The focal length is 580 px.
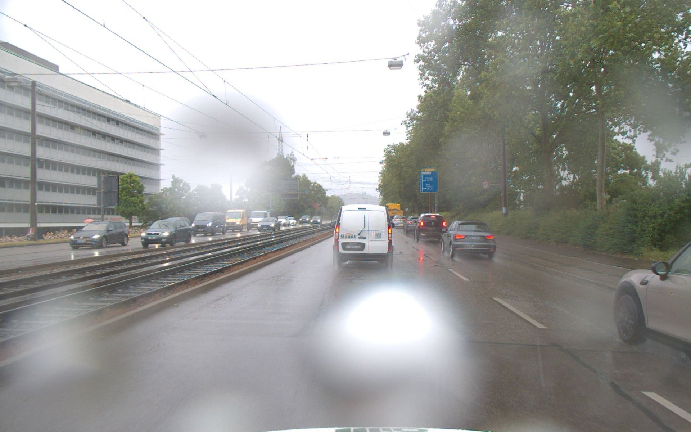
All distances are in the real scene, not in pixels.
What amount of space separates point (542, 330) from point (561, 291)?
16.6 ft

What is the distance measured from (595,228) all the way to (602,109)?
499 centimetres

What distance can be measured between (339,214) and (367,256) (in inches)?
52.8

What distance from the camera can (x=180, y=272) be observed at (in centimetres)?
1847

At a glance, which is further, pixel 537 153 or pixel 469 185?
pixel 469 185

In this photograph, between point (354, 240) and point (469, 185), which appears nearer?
point (354, 240)

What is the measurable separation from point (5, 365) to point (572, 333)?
7020mm

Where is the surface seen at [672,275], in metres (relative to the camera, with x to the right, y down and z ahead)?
(3.72, 0.70, 6.72)

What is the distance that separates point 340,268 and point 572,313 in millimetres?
7298

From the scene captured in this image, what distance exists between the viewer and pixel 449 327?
8.03 m

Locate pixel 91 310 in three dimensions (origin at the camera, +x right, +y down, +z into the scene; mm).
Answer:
(-5195, 1866, 11645)

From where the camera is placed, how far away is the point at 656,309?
22.4 feet

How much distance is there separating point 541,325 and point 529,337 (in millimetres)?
905

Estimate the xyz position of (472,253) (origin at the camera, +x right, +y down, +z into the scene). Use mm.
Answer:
(4352, 1398, 20857)

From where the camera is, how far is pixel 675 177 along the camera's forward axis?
2030 cm

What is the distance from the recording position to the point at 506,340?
7.44m

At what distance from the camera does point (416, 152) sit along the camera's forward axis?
5907 centimetres

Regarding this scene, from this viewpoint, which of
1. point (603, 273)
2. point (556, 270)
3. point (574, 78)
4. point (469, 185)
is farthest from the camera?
point (469, 185)

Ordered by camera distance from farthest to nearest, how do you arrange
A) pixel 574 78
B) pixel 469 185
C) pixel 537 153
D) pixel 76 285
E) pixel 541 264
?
1. pixel 469 185
2. pixel 537 153
3. pixel 574 78
4. pixel 541 264
5. pixel 76 285

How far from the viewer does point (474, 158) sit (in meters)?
49.4

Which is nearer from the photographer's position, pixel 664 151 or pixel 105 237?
pixel 664 151

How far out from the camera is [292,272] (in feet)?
51.4

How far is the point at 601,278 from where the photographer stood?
49.8 ft
